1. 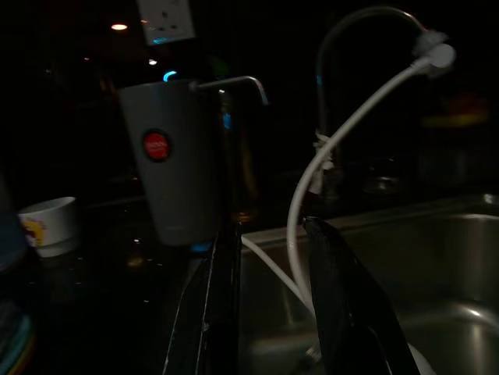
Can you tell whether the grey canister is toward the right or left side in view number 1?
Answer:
left
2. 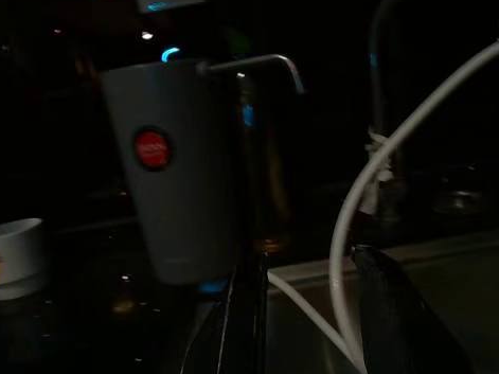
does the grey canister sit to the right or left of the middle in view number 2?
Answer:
left
